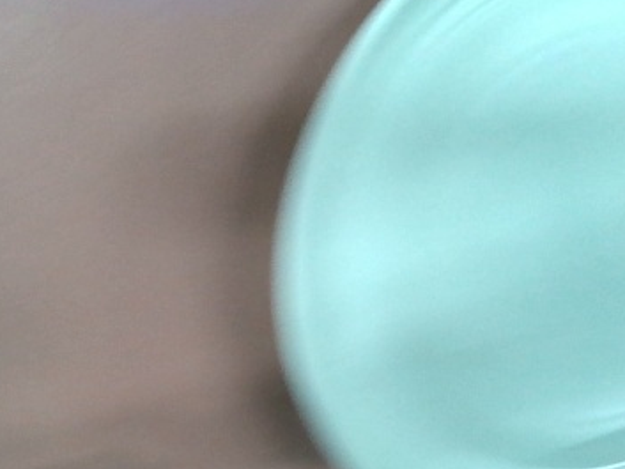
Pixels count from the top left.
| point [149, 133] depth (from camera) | 18.6 centimeters |
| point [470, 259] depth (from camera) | 20.4 centimeters |
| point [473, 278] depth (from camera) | 20.5 centimeters |
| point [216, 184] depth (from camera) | 19.2 centimeters |
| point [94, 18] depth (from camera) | 17.8 centimeters |
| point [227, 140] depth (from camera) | 18.9 centimeters |
